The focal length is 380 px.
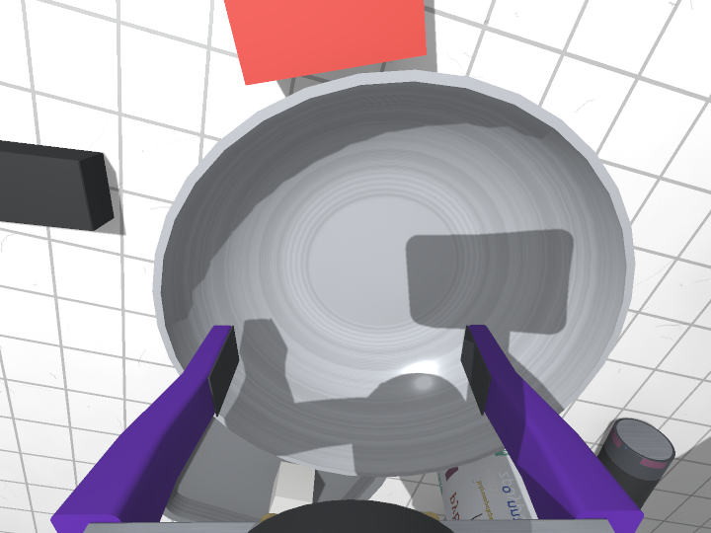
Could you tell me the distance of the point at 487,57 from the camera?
0.158 m

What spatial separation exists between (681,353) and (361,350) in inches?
7.64

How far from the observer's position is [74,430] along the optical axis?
0.257 m

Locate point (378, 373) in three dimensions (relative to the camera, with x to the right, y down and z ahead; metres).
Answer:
(0.013, 0.061, 0.218)

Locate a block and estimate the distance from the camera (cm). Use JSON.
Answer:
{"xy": [53, 187], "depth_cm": 16.3}

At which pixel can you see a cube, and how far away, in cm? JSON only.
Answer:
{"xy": [291, 488], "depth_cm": 25.5}

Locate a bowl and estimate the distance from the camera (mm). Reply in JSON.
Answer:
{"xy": [393, 266], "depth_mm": 198}

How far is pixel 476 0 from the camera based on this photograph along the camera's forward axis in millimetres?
149

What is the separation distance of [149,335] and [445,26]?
0.216 m

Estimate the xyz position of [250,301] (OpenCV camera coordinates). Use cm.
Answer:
(-5.2, 1.7, 19.0)

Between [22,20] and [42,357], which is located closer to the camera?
[22,20]

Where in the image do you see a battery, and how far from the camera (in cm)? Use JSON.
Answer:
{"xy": [636, 457], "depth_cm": 23.3}

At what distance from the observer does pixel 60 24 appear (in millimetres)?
151

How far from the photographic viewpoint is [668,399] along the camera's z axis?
9.84 inches

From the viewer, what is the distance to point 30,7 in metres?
0.149

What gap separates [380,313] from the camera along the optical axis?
0.212m

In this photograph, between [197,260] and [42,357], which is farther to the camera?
[42,357]

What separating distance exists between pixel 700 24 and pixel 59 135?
10.72 inches

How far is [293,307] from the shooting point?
0.674 ft

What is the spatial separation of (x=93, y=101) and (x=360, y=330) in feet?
0.541

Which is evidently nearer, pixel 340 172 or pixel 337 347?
pixel 340 172
